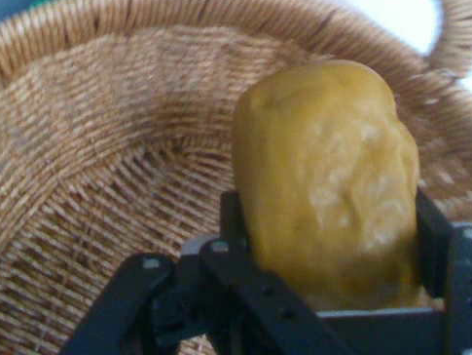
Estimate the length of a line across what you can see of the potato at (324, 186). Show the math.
True size ≈ 4.8 cm
Edge pixels: (237, 192), (419, 180)
Size in the image = √((419 - 237)² + (192 - 180)²) = 182 px
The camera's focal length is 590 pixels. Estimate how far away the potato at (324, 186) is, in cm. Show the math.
Depth = focal length × true size / size in the image = 590 × 4.8 / 182 = 15.6 cm
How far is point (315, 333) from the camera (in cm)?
9.9
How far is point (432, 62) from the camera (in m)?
0.223
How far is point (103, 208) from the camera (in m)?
0.257
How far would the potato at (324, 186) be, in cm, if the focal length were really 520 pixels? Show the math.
Depth = focal length × true size / size in the image = 520 × 4.8 / 182 = 13.7 cm
